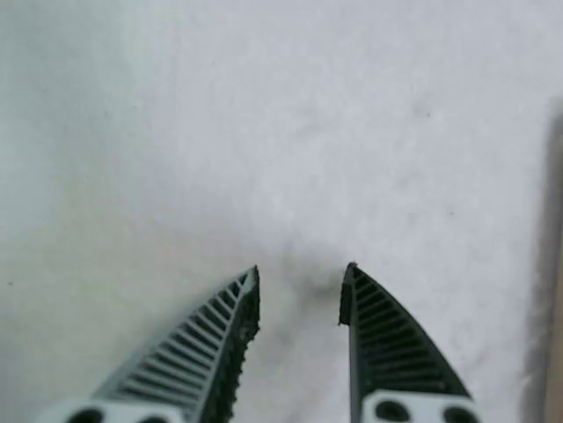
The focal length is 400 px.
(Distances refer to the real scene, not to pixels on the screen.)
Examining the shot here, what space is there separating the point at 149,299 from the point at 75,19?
0.309 ft

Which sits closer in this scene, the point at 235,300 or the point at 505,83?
the point at 235,300

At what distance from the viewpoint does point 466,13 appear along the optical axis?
4.87 inches

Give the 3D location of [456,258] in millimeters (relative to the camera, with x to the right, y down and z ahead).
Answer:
(54, 15, 124)

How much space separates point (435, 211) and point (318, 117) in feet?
0.15

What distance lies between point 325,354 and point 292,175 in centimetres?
5.8

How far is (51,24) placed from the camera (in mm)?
131

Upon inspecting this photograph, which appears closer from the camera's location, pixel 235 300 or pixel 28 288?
pixel 235 300

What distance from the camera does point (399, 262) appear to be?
12.5 centimetres

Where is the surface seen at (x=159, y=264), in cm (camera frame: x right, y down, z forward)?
(-3.9, 1.7, 12.9)

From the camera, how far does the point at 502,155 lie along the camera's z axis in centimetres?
12.3

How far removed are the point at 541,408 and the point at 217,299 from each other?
106 mm

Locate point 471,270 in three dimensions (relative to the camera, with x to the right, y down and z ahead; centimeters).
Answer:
(5.9, 1.8, 12.4)

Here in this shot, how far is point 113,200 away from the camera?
129 mm

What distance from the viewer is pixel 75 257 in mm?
130

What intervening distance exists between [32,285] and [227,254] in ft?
0.21

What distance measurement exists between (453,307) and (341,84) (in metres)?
0.08

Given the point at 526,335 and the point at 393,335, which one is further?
the point at 526,335

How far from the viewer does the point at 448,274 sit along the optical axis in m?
0.12

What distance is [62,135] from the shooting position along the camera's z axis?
0.13m

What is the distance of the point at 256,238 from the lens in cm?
12.7
